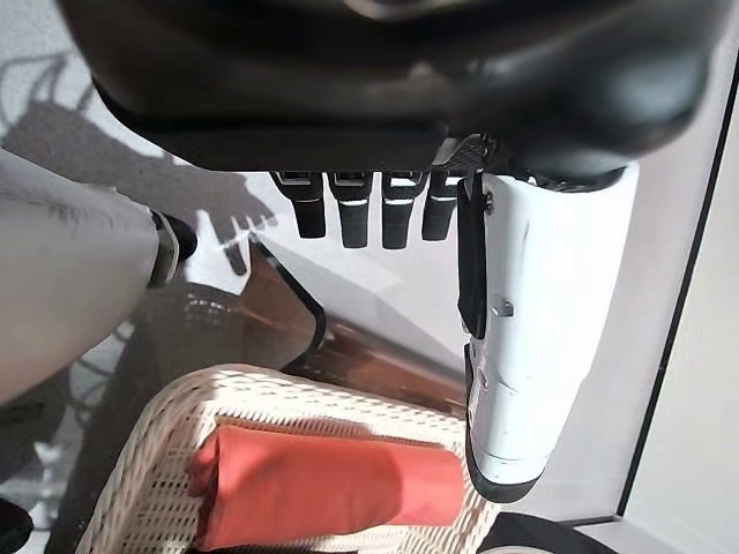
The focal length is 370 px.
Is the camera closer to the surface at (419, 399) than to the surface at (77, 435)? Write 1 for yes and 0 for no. 1
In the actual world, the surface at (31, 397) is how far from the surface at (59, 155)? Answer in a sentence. I get 11.2 inches.
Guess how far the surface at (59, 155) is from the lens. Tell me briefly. Roughly 17.4 inches.
